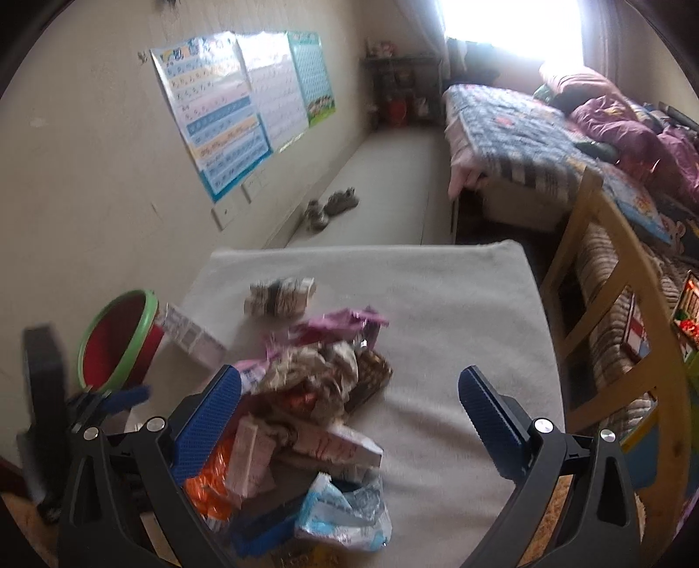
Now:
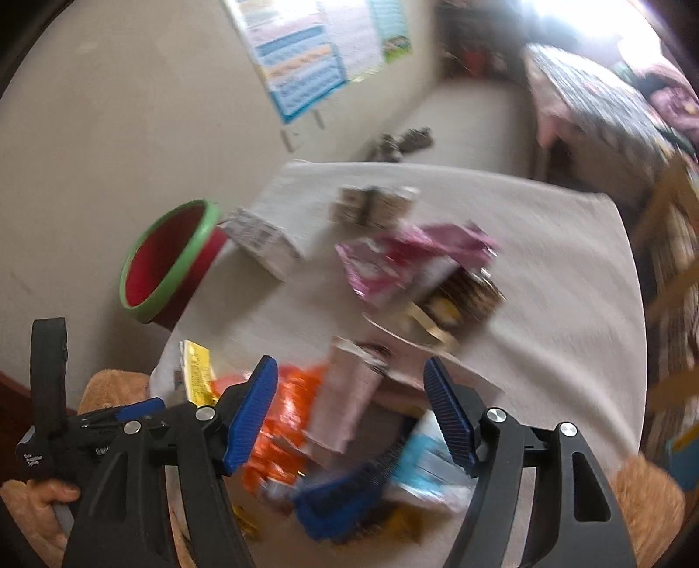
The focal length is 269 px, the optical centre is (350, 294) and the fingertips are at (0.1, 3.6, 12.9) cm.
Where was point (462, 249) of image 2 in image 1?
[355, 331]
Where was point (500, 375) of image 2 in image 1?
[395, 434]
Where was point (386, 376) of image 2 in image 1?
[291, 448]
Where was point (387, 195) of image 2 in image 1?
[288, 290]
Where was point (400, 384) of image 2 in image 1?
[301, 453]
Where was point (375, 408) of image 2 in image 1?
[290, 471]
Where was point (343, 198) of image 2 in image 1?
[253, 295]
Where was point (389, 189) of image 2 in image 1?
[290, 284]
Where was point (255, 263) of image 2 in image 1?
[187, 357]
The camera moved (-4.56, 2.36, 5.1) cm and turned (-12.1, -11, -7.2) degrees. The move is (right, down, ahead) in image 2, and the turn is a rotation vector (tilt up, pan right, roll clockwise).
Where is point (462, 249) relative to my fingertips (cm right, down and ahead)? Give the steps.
Same point in image 1: (355, 331)
Lens distortion: too large to triangulate
Estimated depth: about 19.5 cm
Right of the camera: about 8.8 cm
Down from the camera: about -3.6 cm
Offset = (right, down, depth) - fingertips = (8.8, -3.6, 19.5) - (0.1, 3.6, 12.9) = (8.7, -7.2, 6.6) cm
Between the fingers? no
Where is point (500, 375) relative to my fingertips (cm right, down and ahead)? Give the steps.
Same point in image 1: (395, 434)
Lens distortion: too large to triangulate
Estimated depth: about 18.3 cm
Right of the camera: about 11.9 cm
Down from the camera: about 6.5 cm
Offset = (right, down, depth) - fingertips = (11.9, 6.5, 18.3) - (0.1, 3.6, 12.9) = (11.8, 2.9, 5.4) cm
Between the fingers? no
